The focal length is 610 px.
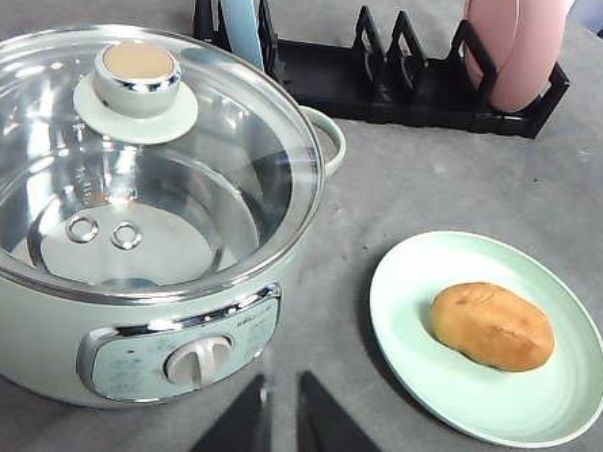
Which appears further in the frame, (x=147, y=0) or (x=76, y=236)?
(x=147, y=0)

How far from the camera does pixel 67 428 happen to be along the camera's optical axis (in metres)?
0.394

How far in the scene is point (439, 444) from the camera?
451 mm

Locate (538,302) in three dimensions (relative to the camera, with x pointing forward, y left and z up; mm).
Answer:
(565, -216, -70)

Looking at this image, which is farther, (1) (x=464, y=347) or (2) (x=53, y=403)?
(1) (x=464, y=347)

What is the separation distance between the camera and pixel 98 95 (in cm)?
35.3

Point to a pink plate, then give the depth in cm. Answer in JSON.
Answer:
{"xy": [519, 7], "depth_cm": 62.3}

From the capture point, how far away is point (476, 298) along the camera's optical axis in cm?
48.7

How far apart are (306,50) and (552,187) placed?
32.5cm

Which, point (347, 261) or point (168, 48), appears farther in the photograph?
point (347, 261)

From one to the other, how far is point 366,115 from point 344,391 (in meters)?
0.343

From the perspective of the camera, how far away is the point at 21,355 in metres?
0.347

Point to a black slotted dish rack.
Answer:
(384, 73)

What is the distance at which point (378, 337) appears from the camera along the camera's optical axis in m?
0.483

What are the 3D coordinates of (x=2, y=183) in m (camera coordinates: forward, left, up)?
(0.430, 0.209, 0.030)

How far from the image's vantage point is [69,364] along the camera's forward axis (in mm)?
341

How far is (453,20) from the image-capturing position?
92.0 cm

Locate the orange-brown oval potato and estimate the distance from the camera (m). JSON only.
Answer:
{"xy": [492, 326], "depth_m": 0.475}

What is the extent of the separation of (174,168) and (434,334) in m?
0.257

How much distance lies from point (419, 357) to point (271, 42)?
14.17 inches
